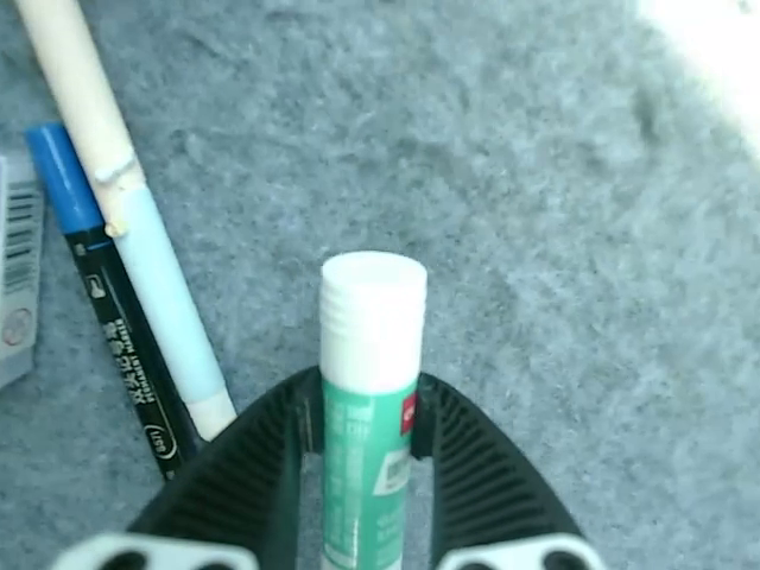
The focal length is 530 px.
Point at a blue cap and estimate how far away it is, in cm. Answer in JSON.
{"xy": [67, 181], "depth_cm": 12.9}
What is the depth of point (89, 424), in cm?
15.6
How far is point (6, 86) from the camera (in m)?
0.130
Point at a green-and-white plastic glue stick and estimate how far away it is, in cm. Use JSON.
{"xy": [371, 321], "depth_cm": 10.8}
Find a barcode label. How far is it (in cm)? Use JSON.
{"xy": [14, 284], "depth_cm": 13.4}
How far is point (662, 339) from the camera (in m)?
0.151
